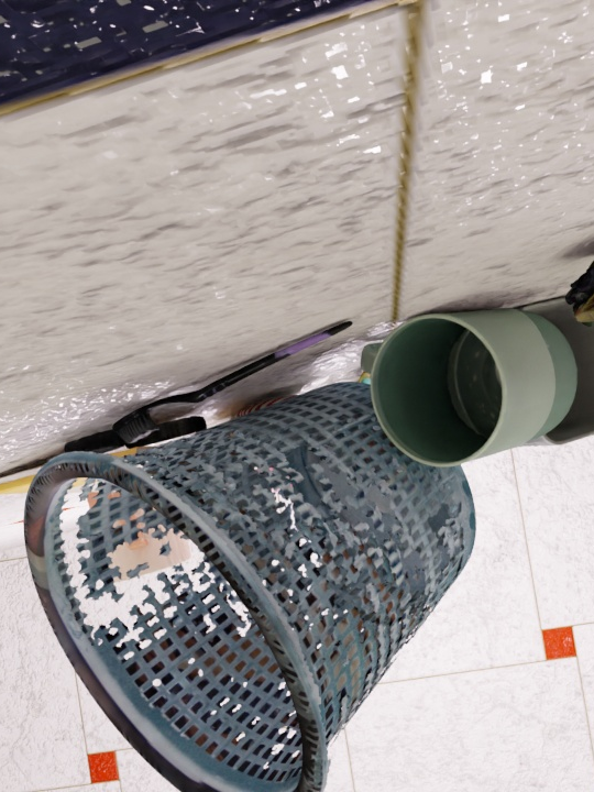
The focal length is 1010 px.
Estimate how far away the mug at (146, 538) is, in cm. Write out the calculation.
Endpoints: (110, 564), (186, 539)
True size ~ 7.5 cm
Size in pixels = sqrt((186 - 110)**2 + (564 - 539)**2) = 80 px
Distance = focal length * true size / size in pixels = 1010 * 7.5 / 80 = 94.7 cm
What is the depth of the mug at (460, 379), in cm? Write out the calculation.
Endpoints: (370, 384), (577, 384)
True size ~ 11.9 cm
Size in pixels = 577 - 370 = 207 px
Distance = focal length * true size / size in pixels = 1010 * 11.9 / 207 = 58.1 cm
